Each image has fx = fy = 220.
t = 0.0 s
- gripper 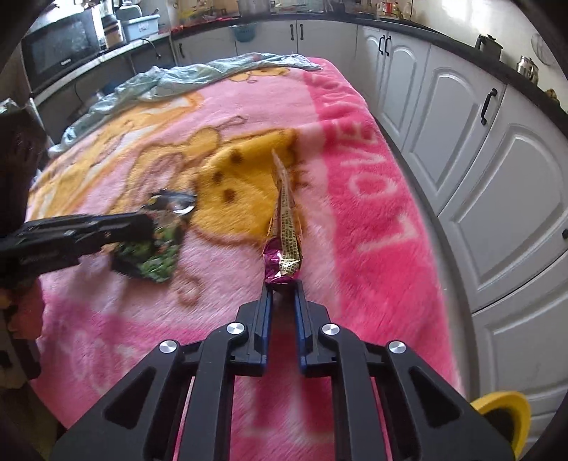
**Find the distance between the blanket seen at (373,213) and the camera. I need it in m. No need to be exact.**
Somewhere near 0.15m.

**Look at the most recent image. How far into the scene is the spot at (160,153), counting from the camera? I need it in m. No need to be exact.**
Close to 0.22m.

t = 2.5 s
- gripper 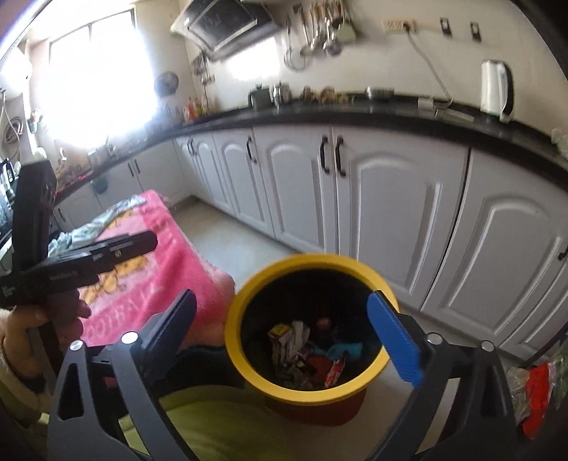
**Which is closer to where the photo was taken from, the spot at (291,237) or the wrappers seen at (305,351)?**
The wrappers seen at (305,351), it seems.

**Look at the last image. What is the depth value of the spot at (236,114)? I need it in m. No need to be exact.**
About 1.27m from the camera.

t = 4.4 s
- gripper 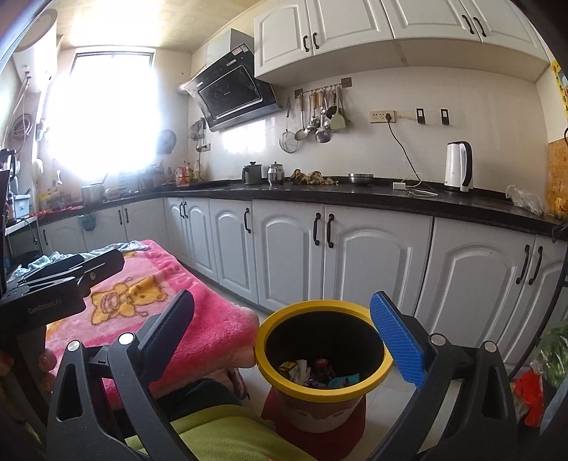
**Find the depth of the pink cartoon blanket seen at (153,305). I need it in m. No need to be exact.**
Maybe 0.40m.

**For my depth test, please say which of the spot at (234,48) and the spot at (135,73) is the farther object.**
The farther one is the spot at (135,73).

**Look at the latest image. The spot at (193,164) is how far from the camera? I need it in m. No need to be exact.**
Looks like 2.31m.

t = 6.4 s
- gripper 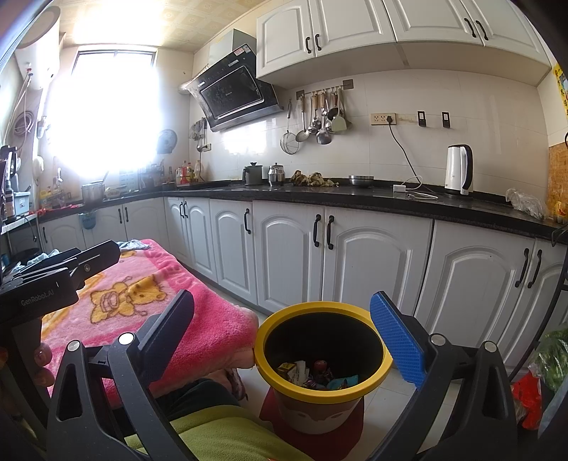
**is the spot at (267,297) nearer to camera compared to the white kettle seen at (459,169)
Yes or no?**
no

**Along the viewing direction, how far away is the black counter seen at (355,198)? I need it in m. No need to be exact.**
0.69m, roughly.

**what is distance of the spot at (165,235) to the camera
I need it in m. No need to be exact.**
Close to 1.87m.

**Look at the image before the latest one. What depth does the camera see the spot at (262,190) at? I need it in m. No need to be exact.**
It's 0.96m away.

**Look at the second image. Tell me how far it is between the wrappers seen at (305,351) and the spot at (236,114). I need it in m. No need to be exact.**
They're about 1.39m apart.

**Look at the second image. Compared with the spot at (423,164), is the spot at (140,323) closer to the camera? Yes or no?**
yes

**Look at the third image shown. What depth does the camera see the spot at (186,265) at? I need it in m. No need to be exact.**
That's 1.86m.

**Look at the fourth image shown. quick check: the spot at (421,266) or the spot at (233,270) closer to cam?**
The spot at (421,266) is nearer.

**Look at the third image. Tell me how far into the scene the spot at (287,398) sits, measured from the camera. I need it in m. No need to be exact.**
Roughly 0.33m.

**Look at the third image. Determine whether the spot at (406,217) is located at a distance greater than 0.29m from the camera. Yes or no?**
yes

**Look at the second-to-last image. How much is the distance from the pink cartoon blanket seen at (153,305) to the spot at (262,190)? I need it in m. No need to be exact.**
Estimated: 0.69m.

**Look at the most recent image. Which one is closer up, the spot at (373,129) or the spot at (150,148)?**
The spot at (373,129) sits closer.

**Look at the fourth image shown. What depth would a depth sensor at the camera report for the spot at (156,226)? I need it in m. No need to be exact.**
1.78m or so.

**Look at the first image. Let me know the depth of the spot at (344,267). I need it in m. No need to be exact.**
Approximately 0.13m.

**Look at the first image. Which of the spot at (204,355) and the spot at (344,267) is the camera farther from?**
That would be the spot at (344,267).

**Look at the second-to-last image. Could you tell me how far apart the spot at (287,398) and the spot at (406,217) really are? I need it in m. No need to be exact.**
Close to 0.59m.

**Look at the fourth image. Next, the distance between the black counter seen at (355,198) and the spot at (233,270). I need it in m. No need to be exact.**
0.87m

